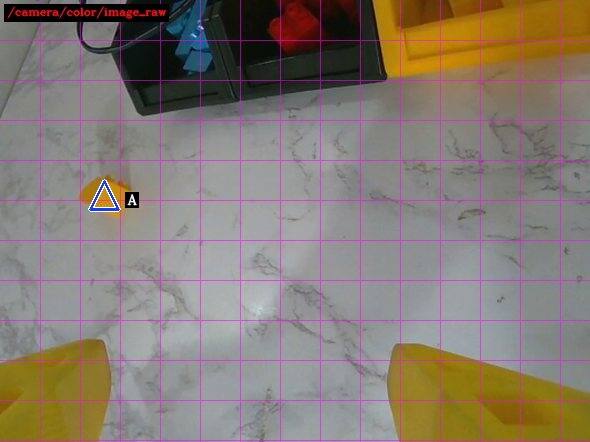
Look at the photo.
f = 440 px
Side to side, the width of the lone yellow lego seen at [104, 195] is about 4 cm.
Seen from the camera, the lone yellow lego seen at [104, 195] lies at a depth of 42 cm.
